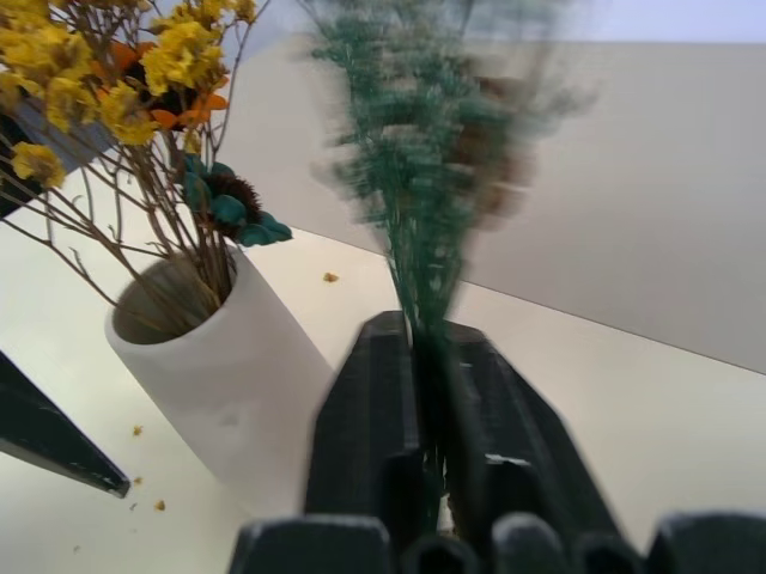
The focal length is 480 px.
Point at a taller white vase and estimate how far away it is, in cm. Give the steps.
Location: (241, 383)
Endpoints: (178, 431), (305, 333)
Size in pixels = sqrt((305 - 178)^2 + (431 - 333)^2) = 160 px
True size ≈ 6.9 cm
Distance from the camera = focal length * true size / size in pixels = 480 * 6.9 / 160 = 20.7 cm
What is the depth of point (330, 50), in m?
0.09
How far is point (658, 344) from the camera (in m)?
0.28
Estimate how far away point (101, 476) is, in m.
0.13
